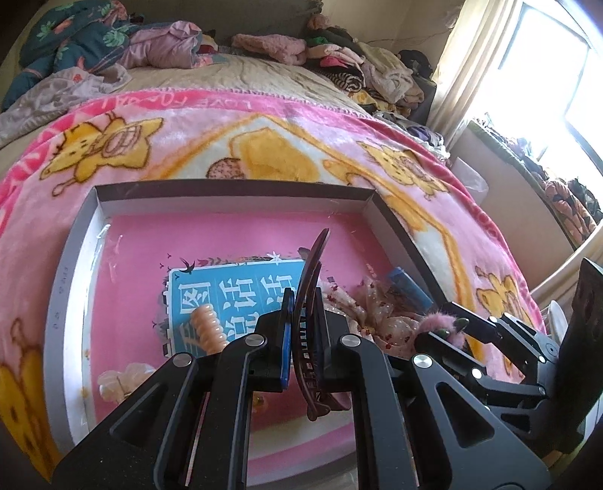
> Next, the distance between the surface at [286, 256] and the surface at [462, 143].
1.805 metres
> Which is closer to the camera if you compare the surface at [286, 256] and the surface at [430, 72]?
The surface at [286, 256]
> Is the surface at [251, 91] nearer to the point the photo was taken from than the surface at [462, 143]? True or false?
True
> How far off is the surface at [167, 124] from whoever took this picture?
0.298 metres
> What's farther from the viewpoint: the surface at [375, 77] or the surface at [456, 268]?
The surface at [375, 77]
